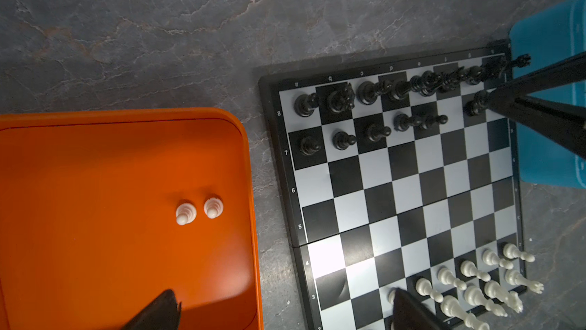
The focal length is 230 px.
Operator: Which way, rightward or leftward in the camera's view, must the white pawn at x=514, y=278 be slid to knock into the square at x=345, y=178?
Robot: Leftward.
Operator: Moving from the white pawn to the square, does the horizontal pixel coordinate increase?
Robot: No.
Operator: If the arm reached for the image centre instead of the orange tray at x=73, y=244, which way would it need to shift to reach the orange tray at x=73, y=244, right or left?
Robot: Left.
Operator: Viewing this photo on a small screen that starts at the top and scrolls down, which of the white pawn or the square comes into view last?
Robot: The white pawn.
